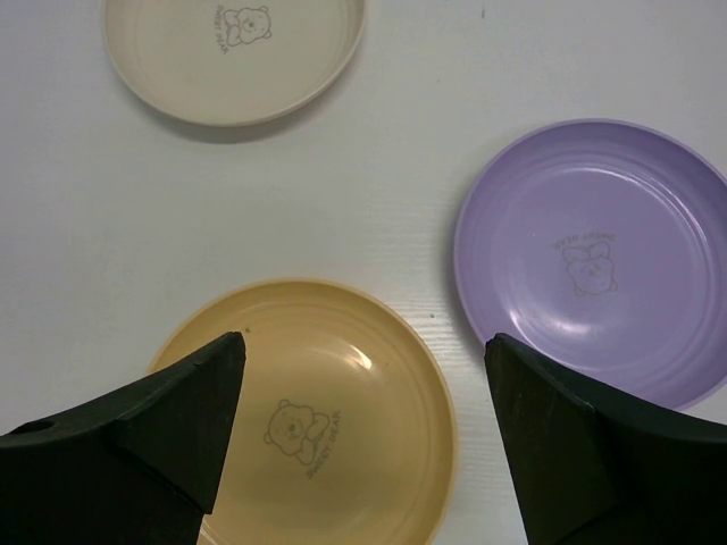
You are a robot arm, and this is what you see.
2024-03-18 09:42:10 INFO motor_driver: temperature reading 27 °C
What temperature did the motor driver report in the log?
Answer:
27 °C
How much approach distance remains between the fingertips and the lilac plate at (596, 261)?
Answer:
Approx. 4.9 inches.
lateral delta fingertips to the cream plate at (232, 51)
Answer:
4.1 inches left.
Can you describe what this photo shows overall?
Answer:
Three round dishes in different colours rest on a pale surface, each with a small cartoon printed in its middle. Two black gripper fingers reach into the view from the bottom corners. No food or other items sit on the dishes.
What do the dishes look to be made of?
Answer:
Smooth plastic, by the look of it
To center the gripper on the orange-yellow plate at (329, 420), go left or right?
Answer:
Left.
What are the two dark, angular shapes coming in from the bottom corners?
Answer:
They are the fingers of the gripper that carries the camera.
